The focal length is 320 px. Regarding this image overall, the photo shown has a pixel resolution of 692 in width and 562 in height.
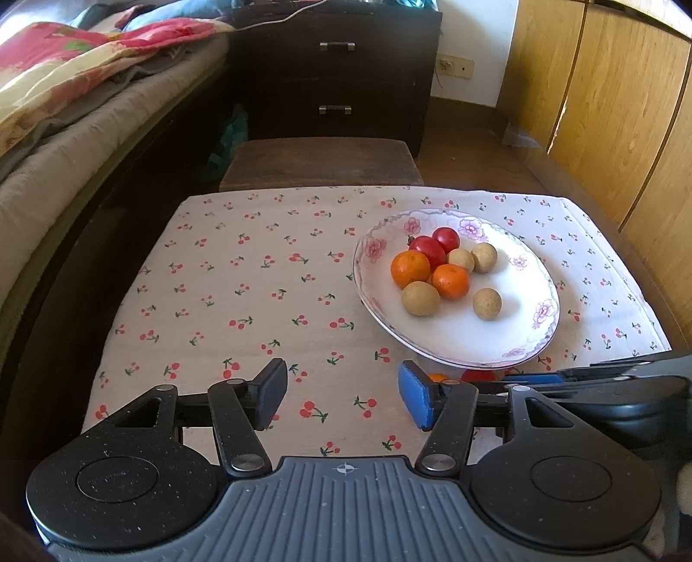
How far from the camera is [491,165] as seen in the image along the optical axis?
1016 mm

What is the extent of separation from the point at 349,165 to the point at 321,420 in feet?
1.16

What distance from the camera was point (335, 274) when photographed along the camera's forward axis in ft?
0.98

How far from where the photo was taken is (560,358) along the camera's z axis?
9.40 inches

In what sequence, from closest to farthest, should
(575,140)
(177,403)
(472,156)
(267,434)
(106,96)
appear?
(177,403) → (267,434) → (106,96) → (575,140) → (472,156)

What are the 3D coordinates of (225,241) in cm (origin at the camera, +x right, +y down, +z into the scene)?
(-12.6, -5.4, 32.4)

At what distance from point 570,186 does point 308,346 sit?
1.01 meters

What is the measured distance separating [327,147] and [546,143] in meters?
0.90

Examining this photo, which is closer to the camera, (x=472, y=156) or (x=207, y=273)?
(x=207, y=273)

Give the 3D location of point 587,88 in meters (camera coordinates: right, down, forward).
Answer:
(0.725, -0.610, 0.611)

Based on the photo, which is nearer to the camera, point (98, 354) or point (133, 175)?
point (98, 354)

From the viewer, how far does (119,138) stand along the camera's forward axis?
11.03 inches

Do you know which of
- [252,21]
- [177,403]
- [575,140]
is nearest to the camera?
[177,403]

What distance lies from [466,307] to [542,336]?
0.07 metres

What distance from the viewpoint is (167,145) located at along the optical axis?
1.323 ft

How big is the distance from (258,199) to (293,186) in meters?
0.05

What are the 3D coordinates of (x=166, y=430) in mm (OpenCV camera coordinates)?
(-44, 34, 66)

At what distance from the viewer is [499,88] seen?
3.598 ft

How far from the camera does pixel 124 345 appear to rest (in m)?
0.22

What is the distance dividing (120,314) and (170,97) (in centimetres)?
37.0

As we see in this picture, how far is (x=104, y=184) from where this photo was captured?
0.925ft

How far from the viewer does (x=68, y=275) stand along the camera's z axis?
0.21 metres
